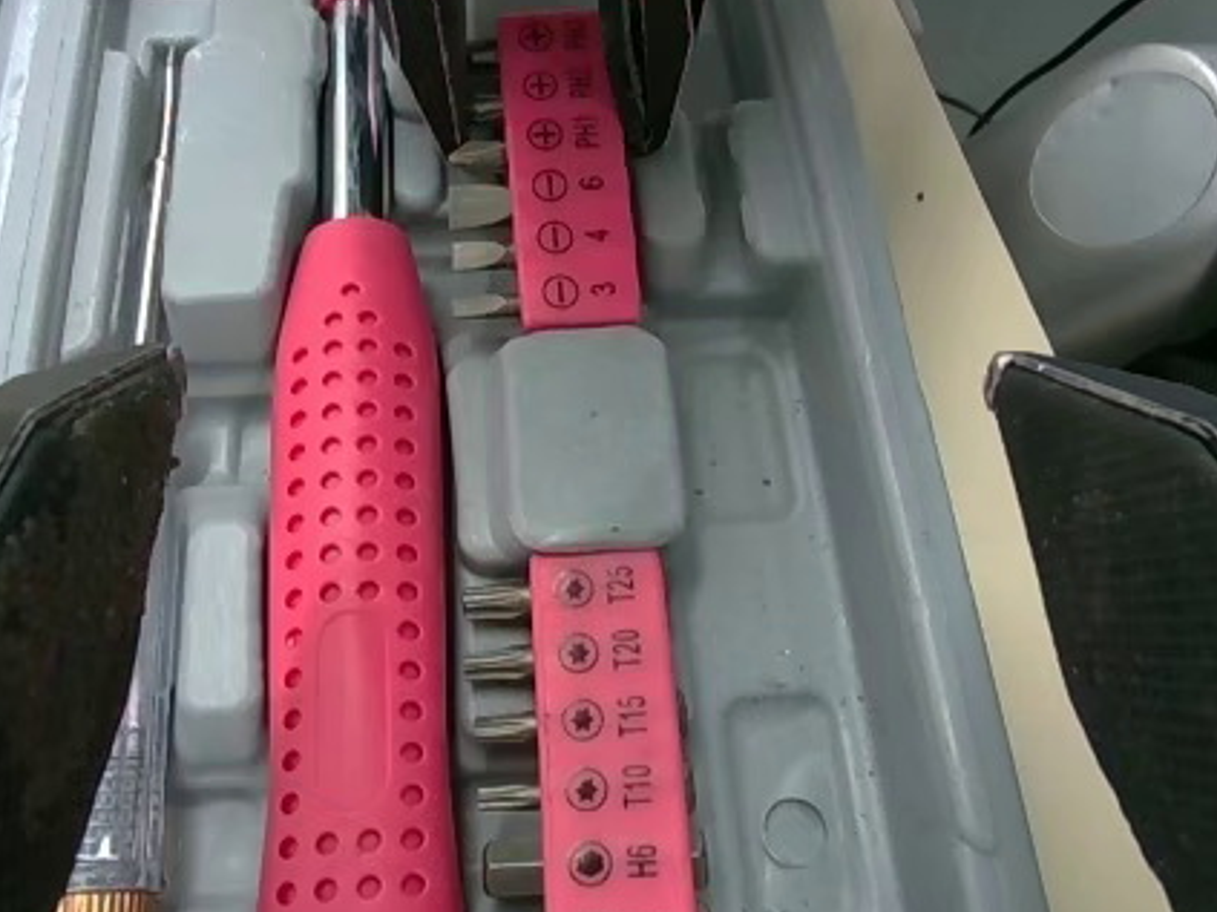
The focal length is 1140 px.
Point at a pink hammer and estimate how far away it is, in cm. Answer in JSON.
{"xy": [366, 651], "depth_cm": 13.2}
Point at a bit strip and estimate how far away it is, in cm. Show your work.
Position in the image: (562, 162)
Edges: (510, 174), (628, 164)
Size in the image = √((628 - 510)² + (174 - 164)²) = 118 px
Real size ≈ 1.7 cm
Distance = focal length × real size / size in the image = 1140 × 1.7 / 118 = 16.4 cm
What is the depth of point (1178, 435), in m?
0.07
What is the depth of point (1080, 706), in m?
0.08
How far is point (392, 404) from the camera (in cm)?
14.6
